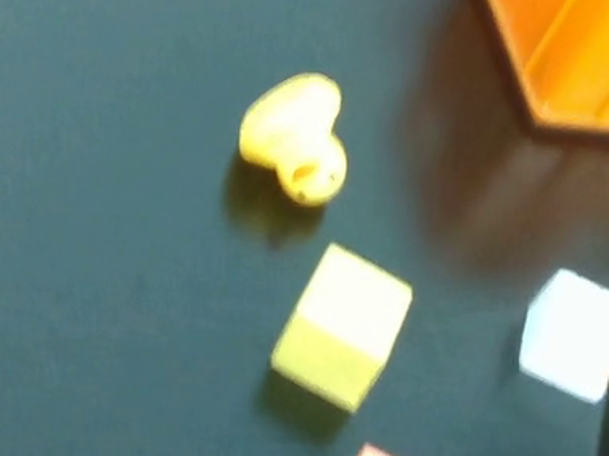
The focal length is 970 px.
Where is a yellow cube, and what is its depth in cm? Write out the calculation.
Position in the image: (333, 347)
Edges: (311, 389), (376, 267)
Size in the image = sqrt((376 - 311)^2 + (389 - 267)^2) = 138 px
Physical size ≈ 5.3 cm
Depth = focal length * physical size / size in the image = 970 * 5.3 / 138 = 37.3 cm
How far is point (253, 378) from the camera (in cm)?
36.7
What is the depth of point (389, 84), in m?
0.503
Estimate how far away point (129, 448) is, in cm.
33.5
